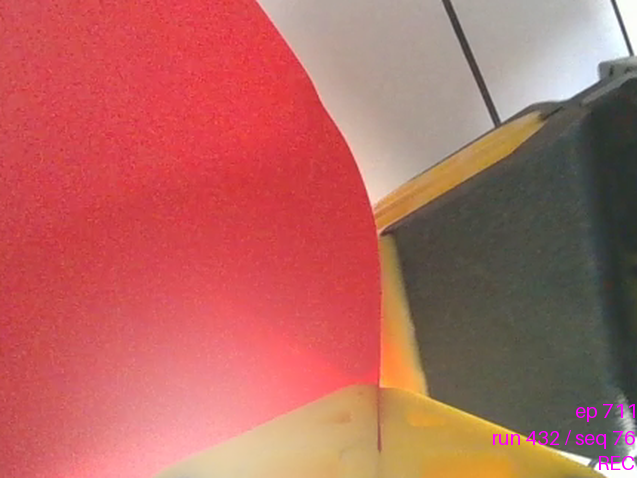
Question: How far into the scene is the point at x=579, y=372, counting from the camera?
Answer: 9.5 centimetres

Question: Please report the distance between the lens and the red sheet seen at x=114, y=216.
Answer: 13.3 centimetres

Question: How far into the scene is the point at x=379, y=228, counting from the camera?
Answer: 11.2 centimetres

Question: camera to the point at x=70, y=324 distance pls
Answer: 12.8 centimetres

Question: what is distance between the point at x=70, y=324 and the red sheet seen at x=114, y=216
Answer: 2.5 centimetres

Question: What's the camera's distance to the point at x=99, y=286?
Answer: 13.1 centimetres

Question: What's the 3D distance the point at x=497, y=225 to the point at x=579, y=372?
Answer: 2.8 centimetres

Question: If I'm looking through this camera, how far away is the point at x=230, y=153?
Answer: 14.8 centimetres

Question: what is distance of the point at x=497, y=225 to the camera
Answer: 9.3 centimetres

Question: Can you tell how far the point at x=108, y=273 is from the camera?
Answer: 13.2 centimetres

